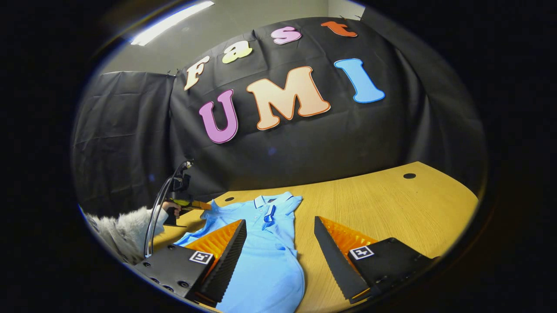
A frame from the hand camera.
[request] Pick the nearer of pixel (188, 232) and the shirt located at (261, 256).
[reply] the shirt located at (261, 256)
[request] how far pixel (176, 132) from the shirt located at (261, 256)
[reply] 103.1 cm
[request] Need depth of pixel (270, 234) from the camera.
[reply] 31.9 cm
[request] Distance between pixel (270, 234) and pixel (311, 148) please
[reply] 44.5 cm
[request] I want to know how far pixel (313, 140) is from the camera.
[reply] 60.6 cm
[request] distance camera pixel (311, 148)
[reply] 61.6 cm
